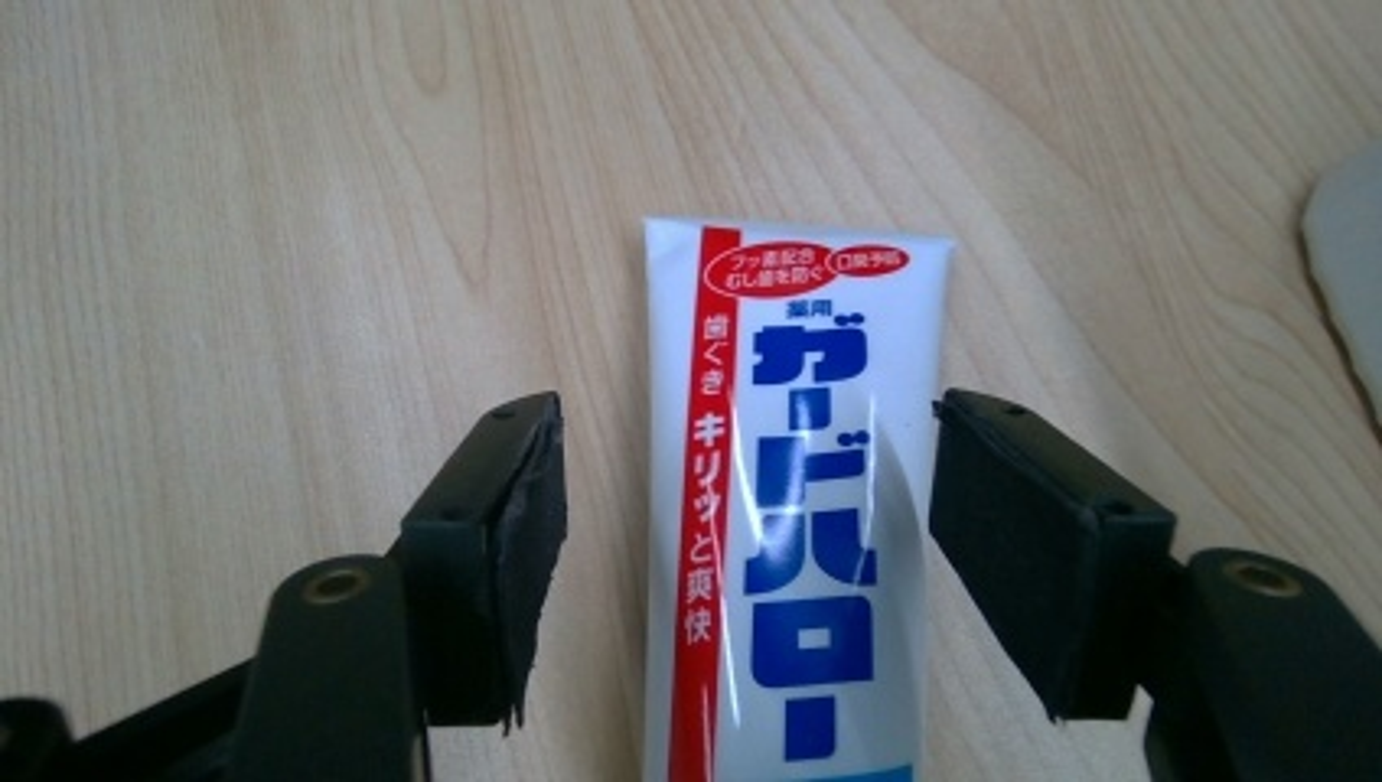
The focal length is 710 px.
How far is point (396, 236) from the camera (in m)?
0.15
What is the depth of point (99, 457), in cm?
13.6
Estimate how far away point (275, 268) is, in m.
0.15
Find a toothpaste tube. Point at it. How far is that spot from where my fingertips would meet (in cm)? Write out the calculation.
Where the fingertips would meet: at (746, 432), depth ≈ 11.2 cm
Toothpaste tube: at (793, 311), depth ≈ 12.7 cm
Forward = object depth − fingertip depth = 12.7 − 11.2 = 1.5 cm
Right of the fingertips ≈ 1.0 cm
Down from the fingertips ≈ -2.1 cm
Distance = √(forward² + right² + down²) = √(1.5² + 1.0² + (-2.1)²) = 2.8 cm
